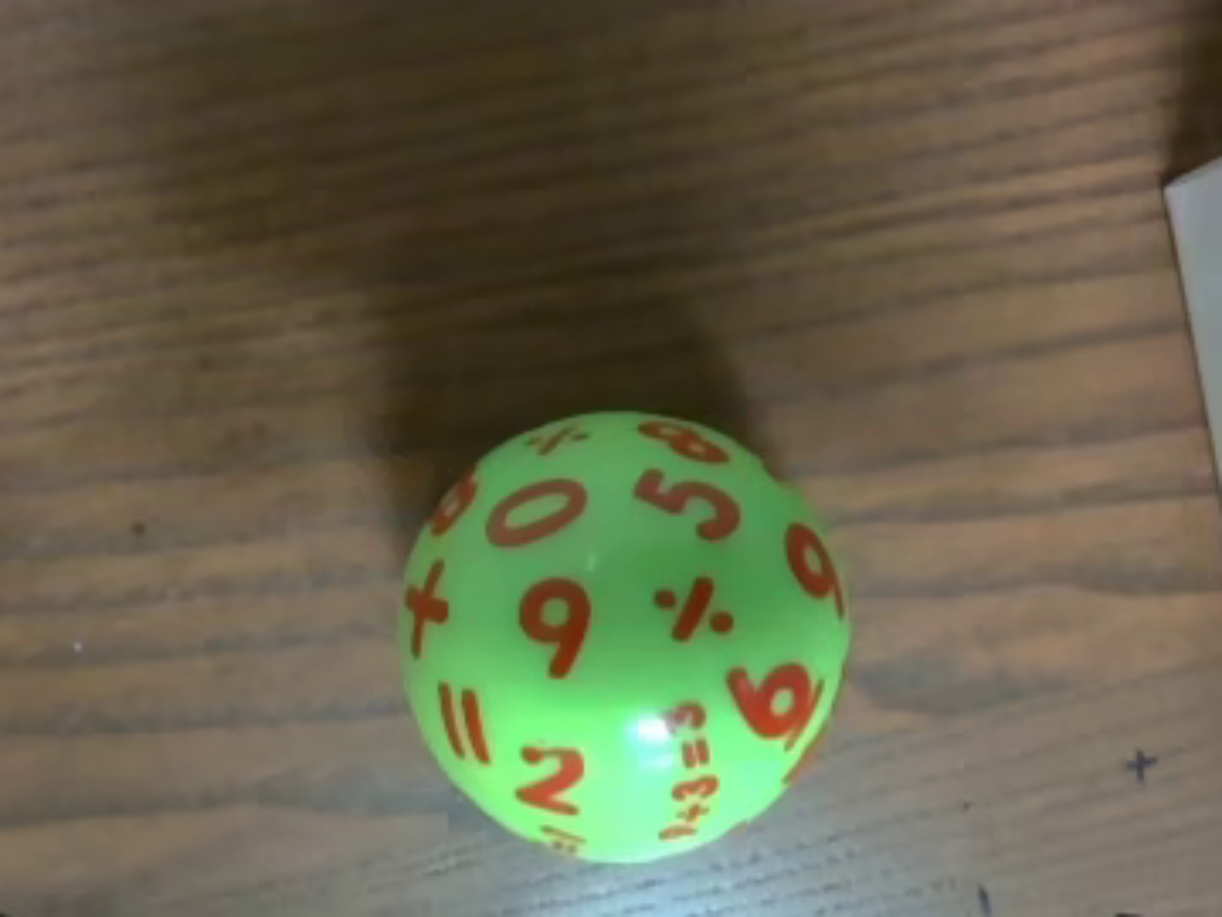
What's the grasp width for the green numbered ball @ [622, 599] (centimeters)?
6 centimeters

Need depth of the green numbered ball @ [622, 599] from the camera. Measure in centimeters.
14 centimeters

